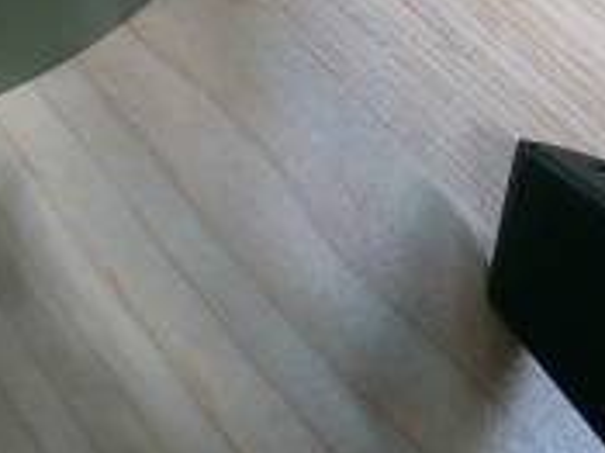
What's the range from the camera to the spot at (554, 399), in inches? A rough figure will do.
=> approximately 4 inches
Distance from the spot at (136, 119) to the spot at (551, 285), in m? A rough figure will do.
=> approximately 0.06 meters
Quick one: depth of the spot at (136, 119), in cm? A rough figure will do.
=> approximately 11 centimeters
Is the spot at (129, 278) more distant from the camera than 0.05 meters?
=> yes
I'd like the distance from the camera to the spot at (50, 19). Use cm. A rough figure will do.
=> approximately 10 centimeters
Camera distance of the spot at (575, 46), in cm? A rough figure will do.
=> approximately 13 centimeters
